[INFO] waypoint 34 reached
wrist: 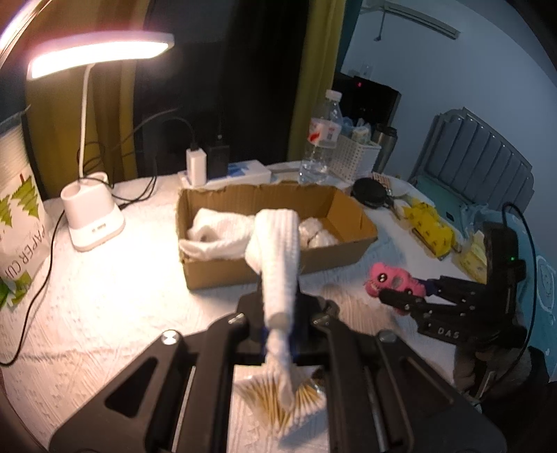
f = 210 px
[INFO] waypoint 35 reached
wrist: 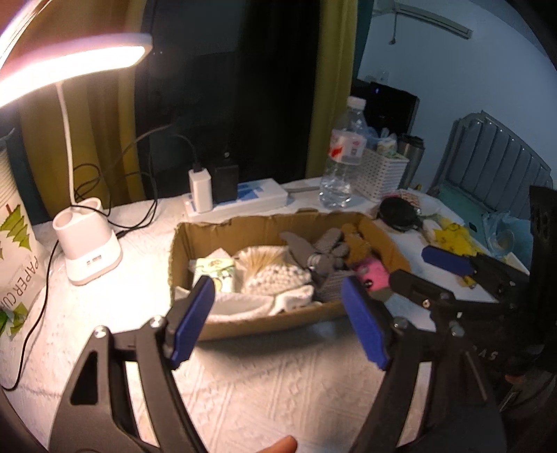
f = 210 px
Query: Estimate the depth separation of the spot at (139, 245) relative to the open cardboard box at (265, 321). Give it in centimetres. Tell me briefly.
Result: Close to 11.2 cm.
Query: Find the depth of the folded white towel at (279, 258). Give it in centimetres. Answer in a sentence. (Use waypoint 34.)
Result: I'd estimate 10.1 cm.
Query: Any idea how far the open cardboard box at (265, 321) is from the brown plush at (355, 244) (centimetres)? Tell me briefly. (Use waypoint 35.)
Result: Just about 14.8 cm.
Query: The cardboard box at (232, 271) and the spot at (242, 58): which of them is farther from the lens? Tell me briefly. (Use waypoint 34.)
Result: Probably the spot at (242, 58).
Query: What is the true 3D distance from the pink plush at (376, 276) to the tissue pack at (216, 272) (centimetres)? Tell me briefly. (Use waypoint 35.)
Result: 19.1 cm
